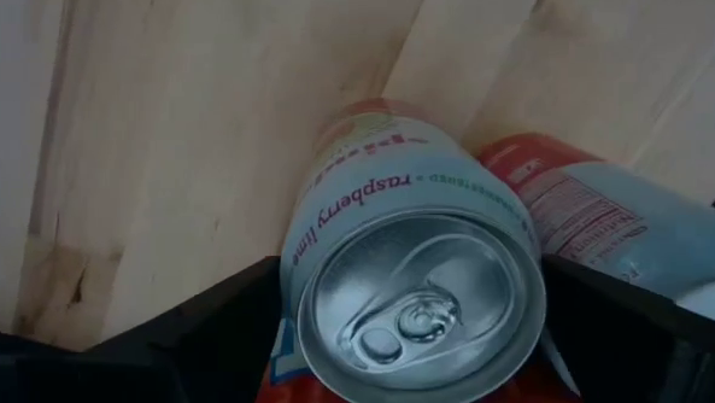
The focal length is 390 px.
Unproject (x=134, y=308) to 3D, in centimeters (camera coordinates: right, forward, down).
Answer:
(-12.8, 22.7, 6.2)

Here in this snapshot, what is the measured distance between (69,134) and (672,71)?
0.975ft

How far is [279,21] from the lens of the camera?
0.575ft

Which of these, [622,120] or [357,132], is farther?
[622,120]

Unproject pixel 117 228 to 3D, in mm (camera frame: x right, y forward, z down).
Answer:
(-126, 208, 14)

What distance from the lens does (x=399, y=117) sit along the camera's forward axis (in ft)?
0.45

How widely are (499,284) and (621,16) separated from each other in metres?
0.17

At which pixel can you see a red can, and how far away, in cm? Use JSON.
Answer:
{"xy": [586, 215], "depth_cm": 11.3}

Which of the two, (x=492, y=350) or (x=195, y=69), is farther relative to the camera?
(x=195, y=69)

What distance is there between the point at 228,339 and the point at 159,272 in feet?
0.55

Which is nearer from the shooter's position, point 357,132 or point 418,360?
point 418,360

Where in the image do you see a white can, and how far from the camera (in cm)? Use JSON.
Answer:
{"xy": [411, 275], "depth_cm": 8.9}

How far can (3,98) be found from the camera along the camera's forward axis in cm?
18.3

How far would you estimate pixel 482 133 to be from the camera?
0.647 feet

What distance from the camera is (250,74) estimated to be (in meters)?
0.18

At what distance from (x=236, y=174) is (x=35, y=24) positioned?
0.10 m

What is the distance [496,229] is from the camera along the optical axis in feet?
0.28

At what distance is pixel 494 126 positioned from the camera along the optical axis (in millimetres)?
196

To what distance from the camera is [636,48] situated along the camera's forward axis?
185 millimetres
